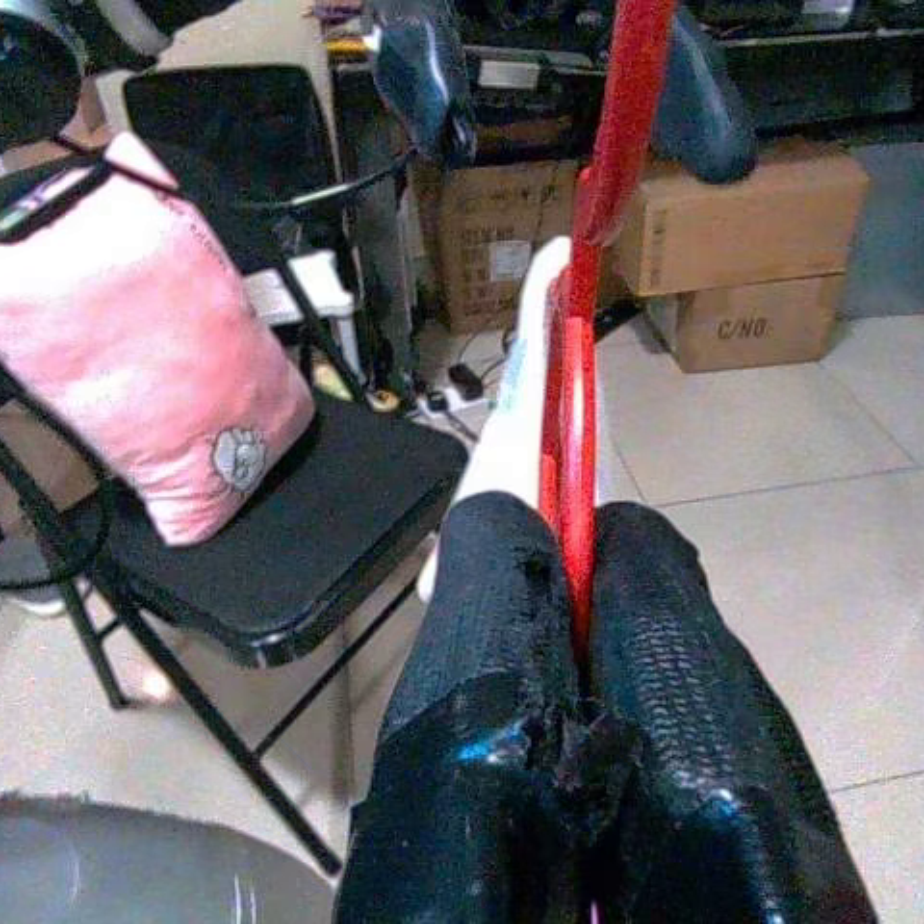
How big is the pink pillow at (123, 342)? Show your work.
True size ≈ 23.6 cm
Edge pixels: (53, 408), (224, 250)
Apparent size = √((224 - 53)² + (408 - 250)²) = 233 px
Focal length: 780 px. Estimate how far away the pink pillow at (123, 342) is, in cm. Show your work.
Distance = focal length · true size / apparent size = 780 · 23.6 / 233 = 79.0 cm
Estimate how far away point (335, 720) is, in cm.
106.1
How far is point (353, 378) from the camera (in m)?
1.025
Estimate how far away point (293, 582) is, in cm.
78.5
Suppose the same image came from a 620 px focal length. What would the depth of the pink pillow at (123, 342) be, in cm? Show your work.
Distance = focal length · true size / apparent size = 620 · 23.6 / 233 = 62.8 cm
